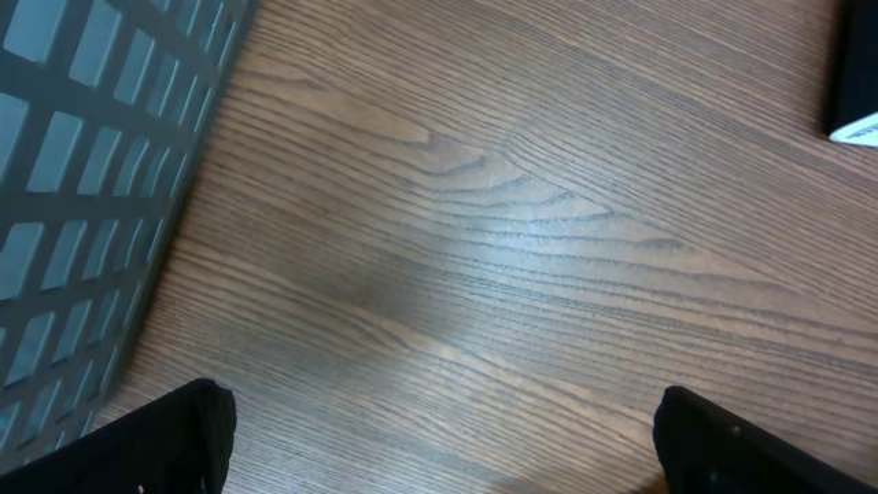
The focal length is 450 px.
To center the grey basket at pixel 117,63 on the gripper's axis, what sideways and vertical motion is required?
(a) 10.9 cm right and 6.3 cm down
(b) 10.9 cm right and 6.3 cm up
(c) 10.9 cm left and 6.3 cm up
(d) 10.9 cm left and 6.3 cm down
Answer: c
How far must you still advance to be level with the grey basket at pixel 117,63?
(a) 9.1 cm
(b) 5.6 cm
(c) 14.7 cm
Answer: a
